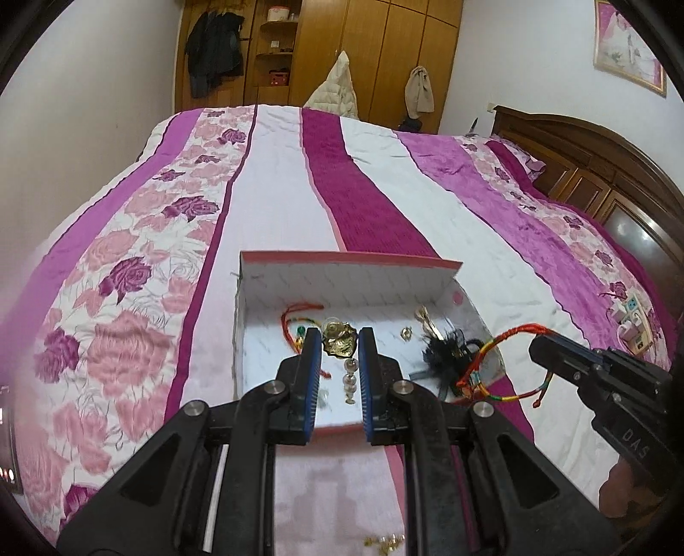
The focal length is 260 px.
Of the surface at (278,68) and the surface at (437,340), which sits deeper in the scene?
the surface at (278,68)

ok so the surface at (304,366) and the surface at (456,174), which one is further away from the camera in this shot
the surface at (456,174)

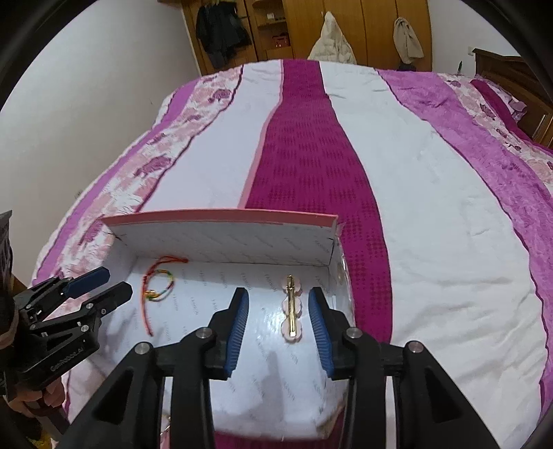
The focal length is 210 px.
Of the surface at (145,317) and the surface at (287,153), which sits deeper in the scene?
the surface at (287,153)

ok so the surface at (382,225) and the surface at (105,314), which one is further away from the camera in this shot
the surface at (382,225)

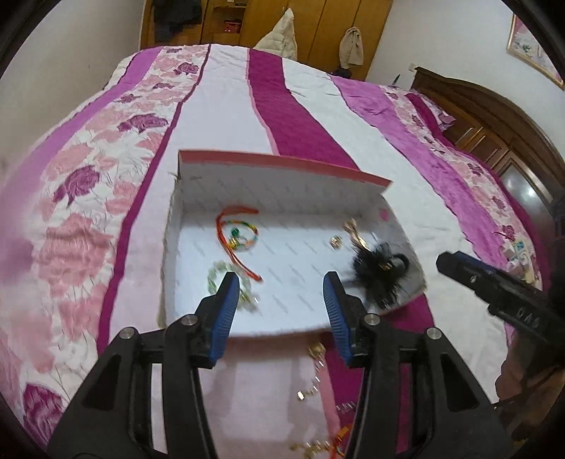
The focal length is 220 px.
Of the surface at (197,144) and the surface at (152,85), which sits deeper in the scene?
the surface at (152,85)

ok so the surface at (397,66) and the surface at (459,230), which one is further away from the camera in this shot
the surface at (397,66)

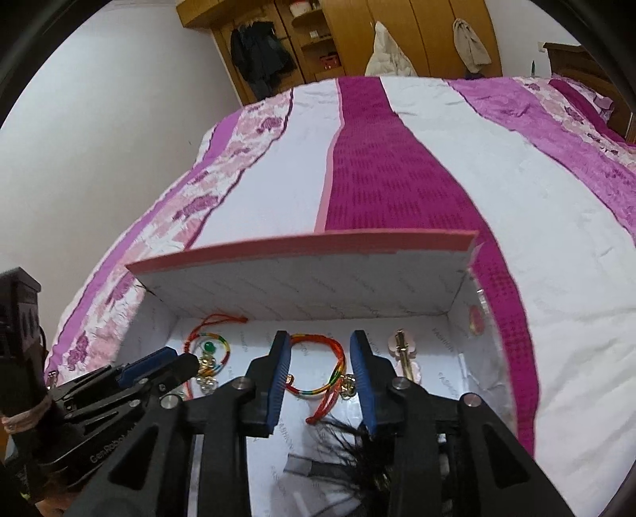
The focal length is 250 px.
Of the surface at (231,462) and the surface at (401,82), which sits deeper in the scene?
the surface at (401,82)

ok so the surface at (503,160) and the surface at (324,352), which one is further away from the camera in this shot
the surface at (503,160)

